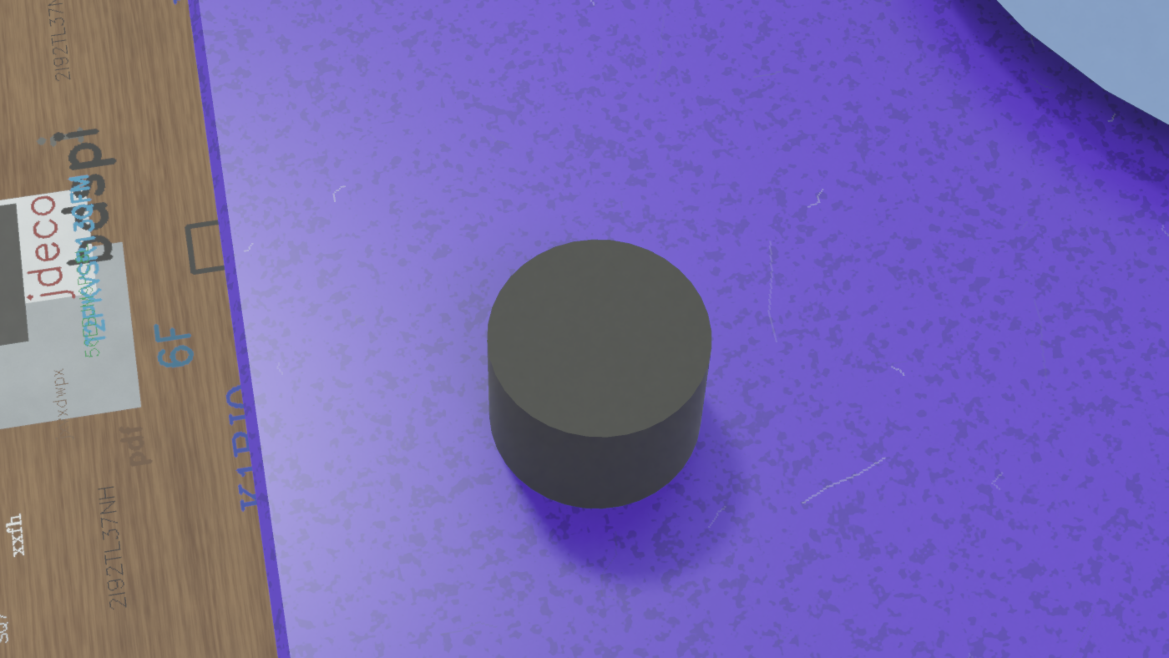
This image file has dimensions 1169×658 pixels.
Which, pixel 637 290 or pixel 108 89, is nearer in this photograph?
pixel 637 290

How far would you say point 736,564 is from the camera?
0.388 m

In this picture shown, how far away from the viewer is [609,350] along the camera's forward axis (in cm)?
37.6

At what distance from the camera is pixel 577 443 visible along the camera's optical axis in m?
0.372

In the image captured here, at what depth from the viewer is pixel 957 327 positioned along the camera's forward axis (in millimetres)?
410

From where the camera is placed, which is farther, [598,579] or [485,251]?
[485,251]

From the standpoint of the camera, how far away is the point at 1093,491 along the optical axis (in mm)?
396

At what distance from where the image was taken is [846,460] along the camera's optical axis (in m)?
0.397

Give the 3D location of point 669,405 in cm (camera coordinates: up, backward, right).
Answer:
(-1.2, -37.2, 1.3)

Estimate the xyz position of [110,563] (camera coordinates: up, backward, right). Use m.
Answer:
(-0.136, -1.404, -0.276)

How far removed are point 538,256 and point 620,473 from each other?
0.121 feet

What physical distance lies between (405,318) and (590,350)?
0.045 meters

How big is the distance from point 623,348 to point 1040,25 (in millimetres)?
104

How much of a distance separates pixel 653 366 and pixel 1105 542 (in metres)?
0.081

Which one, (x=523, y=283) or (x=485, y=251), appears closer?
(x=523, y=283)

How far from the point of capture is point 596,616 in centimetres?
38.3

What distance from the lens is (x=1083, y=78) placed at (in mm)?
435
